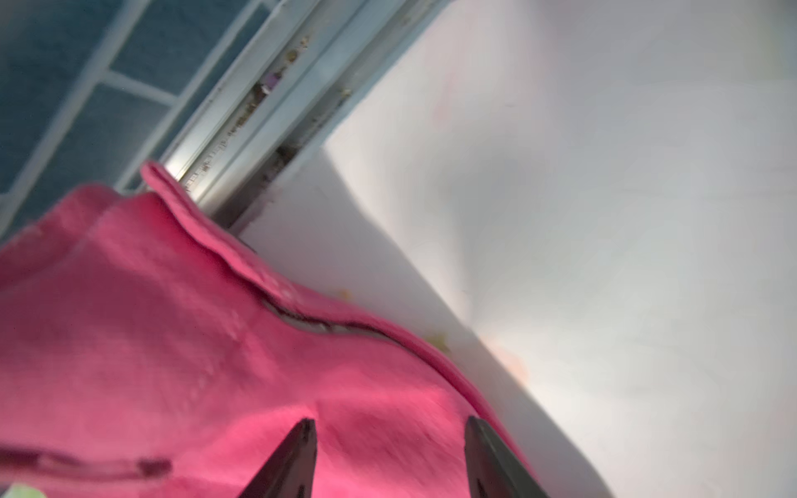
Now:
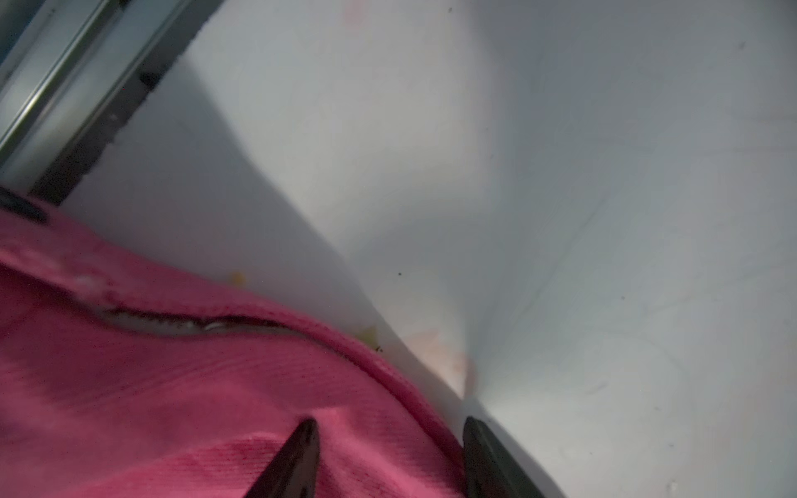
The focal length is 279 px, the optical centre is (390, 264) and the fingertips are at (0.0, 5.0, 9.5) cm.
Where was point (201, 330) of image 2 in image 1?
[329, 330]
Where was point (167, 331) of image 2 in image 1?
[311, 329]
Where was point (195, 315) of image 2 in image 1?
[331, 320]
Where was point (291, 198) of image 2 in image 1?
[390, 237]
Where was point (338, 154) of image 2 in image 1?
[423, 205]
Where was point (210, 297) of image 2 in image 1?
[338, 308]
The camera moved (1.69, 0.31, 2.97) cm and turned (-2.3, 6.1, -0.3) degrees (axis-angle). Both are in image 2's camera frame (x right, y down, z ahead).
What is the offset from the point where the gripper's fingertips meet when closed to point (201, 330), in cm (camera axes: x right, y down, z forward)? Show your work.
Match in image 1: (329, 330)
Lens distortion: small
Without the rotation = (329, 330) rotated by (2.3, -6.1, 0.3) degrees = (297, 320)
Shift in x = 297 - 201 = 96 px
Pixels from centre = 297 - 390 = -93 px
Depth = (focal length * move right - pixels from centre * move ahead) / shift = (279 * 1.69 - (-93) * 2.97) / 96 = (471.51 - (-276.21)) / 96 = 747.72 / 96 = 7.8 cm
Right of the camera = (x - centre x) * depth / focal length = (201 - 390) * 7.8 / 279 = -5.3 cm
Down from the camera = (y - centre y) * depth / focal length = (330 - 264) * 7.8 / 279 = 1.8 cm
From the fingertips = (right, down, depth) - fingertips = (-5.3, 1.8, 7.8) - (0.0, 5.0, 9.5) = (-5.3, -3.2, -1.7) cm
Is that point where the fingertips would close? no
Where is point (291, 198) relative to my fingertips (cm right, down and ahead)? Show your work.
Match in image 1: (390, 237)
Lens distortion: small
Without the rotation = (390, 237) rotated by (2.3, -6.1, 0.3) degrees = (360, 225)
Shift in x = 360 - 291 = 69 px
Pixels from centre = 360 - 390 = -30 px
Depth = (focal length * move right - pixels from centre * move ahead) / shift = (279 * 1.69 - (-30) * 2.97) / 69 = (471.51 - (-89.1)) / 69 = 560.61 / 69 = 8.1 cm
Right of the camera = (x - centre x) * depth / focal length = (291 - 390) * 8.1 / 279 = -2.9 cm
Down from the camera = (y - centre y) * depth / focal length = (198 - 264) * 8.1 / 279 = -1.9 cm
From the fingertips = (right, down, depth) - fingertips = (-2.9, -1.9, 8.1) - (0.0, 5.0, 9.5) = (-2.9, -6.9, -1.4) cm
Is that point where the fingertips would close? no
